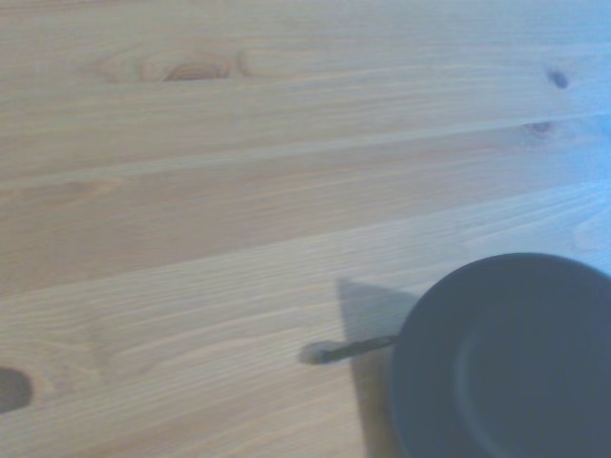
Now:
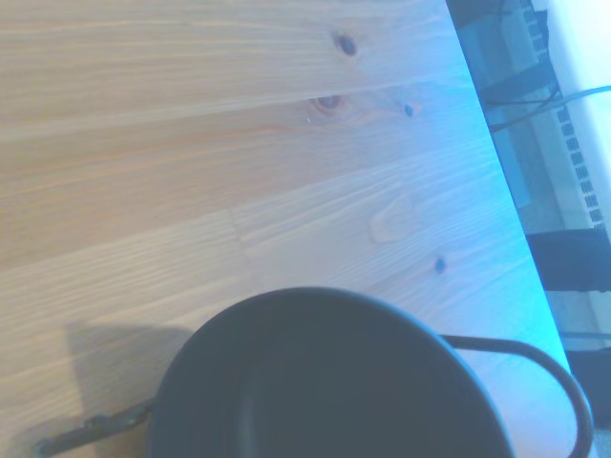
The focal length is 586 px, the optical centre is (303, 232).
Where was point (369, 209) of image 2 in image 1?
[573, 220]
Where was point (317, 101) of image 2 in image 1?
[531, 126]
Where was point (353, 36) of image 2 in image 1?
[565, 72]
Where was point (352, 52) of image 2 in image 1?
[564, 86]
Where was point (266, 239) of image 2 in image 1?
[481, 236]
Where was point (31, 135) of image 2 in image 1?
[322, 148]
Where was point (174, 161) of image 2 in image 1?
[413, 170]
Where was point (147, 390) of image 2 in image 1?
[388, 334]
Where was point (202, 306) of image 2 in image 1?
[429, 281]
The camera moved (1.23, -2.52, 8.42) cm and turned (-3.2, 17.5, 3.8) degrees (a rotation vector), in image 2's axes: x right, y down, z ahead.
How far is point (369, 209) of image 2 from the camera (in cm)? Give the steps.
Same point in image 1: (573, 220)
Lens distortion: small
With the camera's turn undone = (573, 220) rotated by (3.2, -17.5, -3.8) degrees = (376, 179)
Disparity in y = 179 - 209 = -30 px
Pixels from centre = 179 - 232 = -53 px
Depth = (focal length · move down - pixels from centre · move ahead) / disparity = (586 · (-2.52) - (-53) · 8.42) / (-30) = (-1476.72 - (-446.26)) / (-30) = -1030.46 / (-30) = 34.3 cm
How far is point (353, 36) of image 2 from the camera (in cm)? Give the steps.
Same point in image 1: (565, 72)
Lens distortion: small
With the camera's turn undone = (565, 72) rotated by (3.2, -17.5, -3.8) degrees = (362, 40)
Disparity in x = 362 - 353 = 9 px, too small to triangulate
Depth by eye ≈ 36.0 cm
